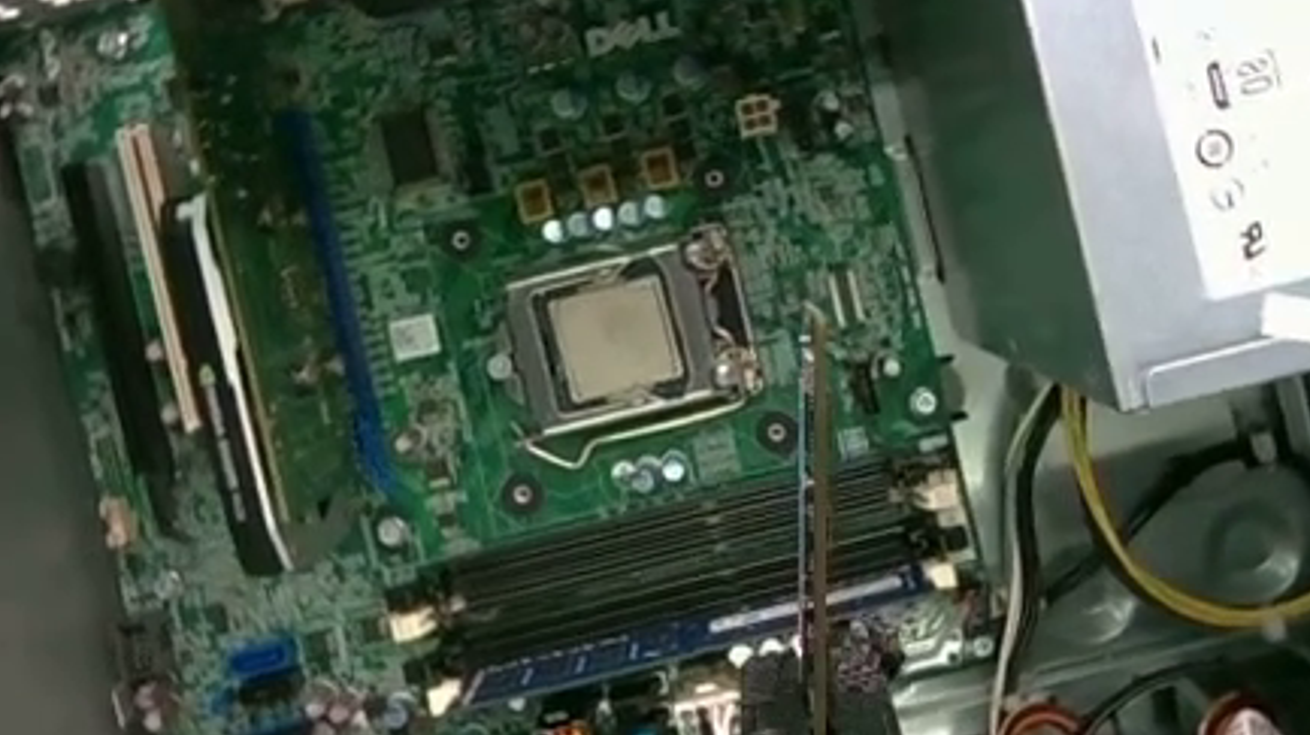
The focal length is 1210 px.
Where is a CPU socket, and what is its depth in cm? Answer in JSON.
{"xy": [624, 340], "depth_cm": 33.9}
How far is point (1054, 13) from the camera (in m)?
0.20
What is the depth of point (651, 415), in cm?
34.2
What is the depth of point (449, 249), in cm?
34.4
